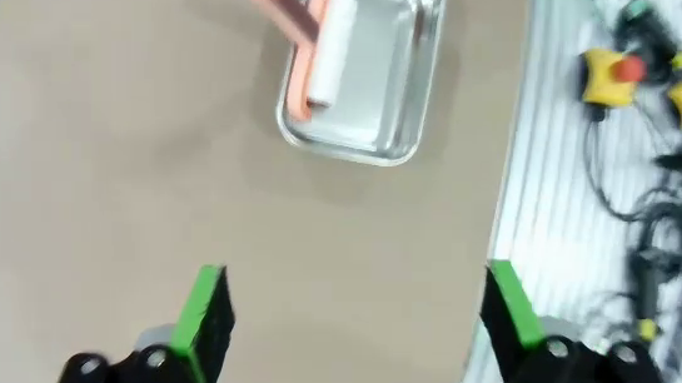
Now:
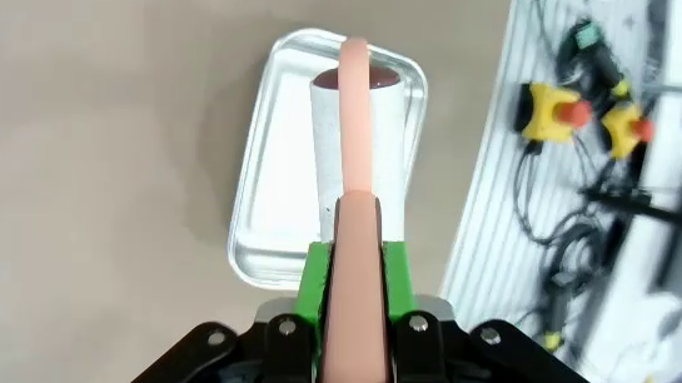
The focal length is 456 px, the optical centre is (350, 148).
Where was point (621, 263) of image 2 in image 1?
out of view
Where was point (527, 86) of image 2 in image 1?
[583, 55]
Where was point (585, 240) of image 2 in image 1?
[670, 217]
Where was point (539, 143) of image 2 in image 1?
[602, 108]
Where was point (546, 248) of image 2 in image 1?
[628, 224]
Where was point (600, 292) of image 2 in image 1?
out of view
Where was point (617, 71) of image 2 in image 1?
[671, 41]
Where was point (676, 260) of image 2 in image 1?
out of view
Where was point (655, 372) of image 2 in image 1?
out of view
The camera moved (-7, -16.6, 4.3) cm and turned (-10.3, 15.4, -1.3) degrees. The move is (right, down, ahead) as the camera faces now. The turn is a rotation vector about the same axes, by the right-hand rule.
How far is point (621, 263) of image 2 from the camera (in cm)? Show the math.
Same point in image 1: out of view, so can't triangulate
Estimated depth ≈ 81.2 cm
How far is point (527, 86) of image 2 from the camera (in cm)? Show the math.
Same point in image 1: (583, 55)
Lens distortion: too large to triangulate
Estimated depth ≈ 64.1 cm
